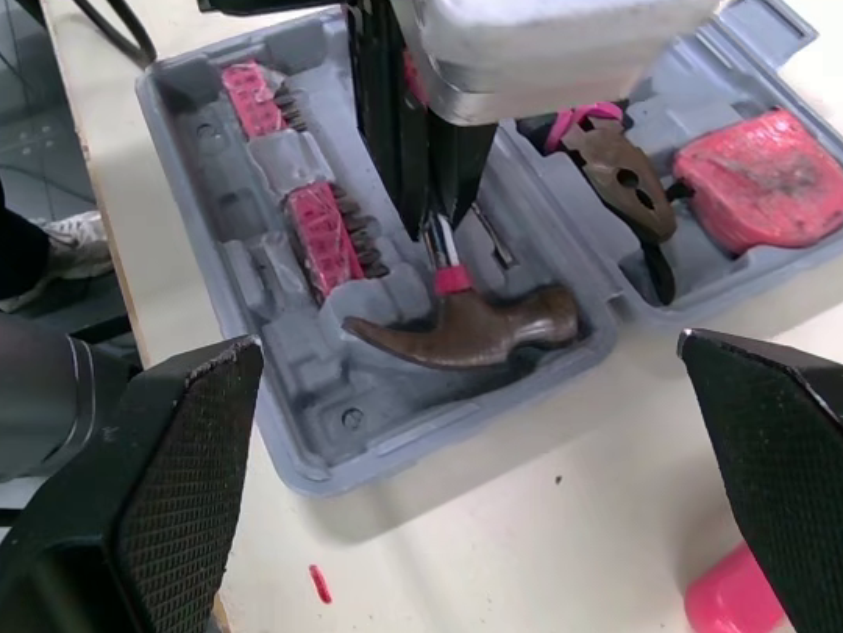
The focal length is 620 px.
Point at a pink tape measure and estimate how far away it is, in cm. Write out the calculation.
Pixel: (764, 178)
Endpoints: (700, 220), (828, 151)
Span in the image = √((828 − 700)² + (220 − 151)²) = 145 px
Physical span ≈ 5.8 cm
Depth = focal length × physical span ÷ span in the image = 620 × 5.8 ÷ 145 = 24.8 cm
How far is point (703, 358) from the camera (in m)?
0.095
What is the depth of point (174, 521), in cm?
6.6
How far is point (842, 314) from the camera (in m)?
0.219
